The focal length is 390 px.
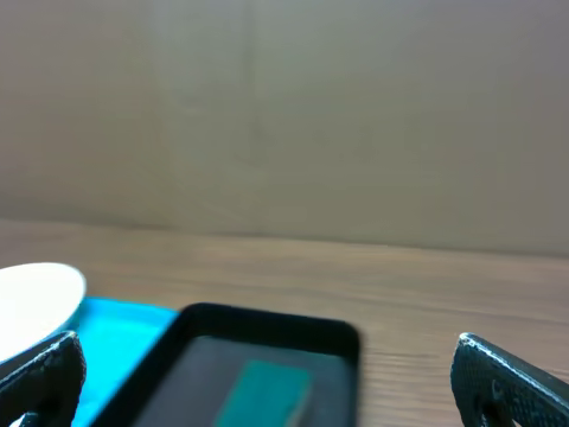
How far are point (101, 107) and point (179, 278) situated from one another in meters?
0.338

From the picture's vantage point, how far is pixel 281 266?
0.567 metres

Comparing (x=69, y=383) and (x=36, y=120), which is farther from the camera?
(x=36, y=120)

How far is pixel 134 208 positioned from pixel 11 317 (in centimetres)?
31.1

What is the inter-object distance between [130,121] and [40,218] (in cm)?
33.6

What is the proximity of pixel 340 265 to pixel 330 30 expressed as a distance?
1.077ft

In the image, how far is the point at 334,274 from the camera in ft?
1.777

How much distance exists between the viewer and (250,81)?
0.573m

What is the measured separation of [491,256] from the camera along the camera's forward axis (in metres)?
0.582

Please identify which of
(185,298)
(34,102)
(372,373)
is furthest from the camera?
(34,102)

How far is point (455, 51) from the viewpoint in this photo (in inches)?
19.81

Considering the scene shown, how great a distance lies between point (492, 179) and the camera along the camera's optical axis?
555 millimetres

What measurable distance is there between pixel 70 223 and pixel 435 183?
67.7 centimetres

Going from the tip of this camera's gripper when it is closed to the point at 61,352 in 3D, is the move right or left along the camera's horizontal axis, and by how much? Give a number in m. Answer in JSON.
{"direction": "left", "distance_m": 0.045}

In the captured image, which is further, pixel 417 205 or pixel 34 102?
pixel 34 102

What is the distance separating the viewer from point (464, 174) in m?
0.560

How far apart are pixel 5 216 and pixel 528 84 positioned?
98.9 cm

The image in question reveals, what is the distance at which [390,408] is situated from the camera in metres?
0.328

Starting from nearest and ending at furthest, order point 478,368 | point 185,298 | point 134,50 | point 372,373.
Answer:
point 478,368, point 372,373, point 185,298, point 134,50

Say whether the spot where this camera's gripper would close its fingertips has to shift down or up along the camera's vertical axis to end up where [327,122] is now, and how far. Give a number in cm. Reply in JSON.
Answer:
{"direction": "up", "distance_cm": 16.9}

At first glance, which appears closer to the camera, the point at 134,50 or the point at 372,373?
the point at 372,373

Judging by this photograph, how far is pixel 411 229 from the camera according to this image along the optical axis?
60.9cm

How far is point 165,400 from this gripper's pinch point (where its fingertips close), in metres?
0.289

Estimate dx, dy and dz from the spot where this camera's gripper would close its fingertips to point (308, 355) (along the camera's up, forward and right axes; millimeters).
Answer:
(-106, 289, 29)

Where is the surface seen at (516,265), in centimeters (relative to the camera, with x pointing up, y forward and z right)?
(-7.3, 55.7, 32.7)

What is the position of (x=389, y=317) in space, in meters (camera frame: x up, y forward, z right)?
(-0.119, 0.448, 0.120)

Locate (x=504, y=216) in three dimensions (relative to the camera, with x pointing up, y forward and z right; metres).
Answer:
(-0.004, 0.571, 0.319)
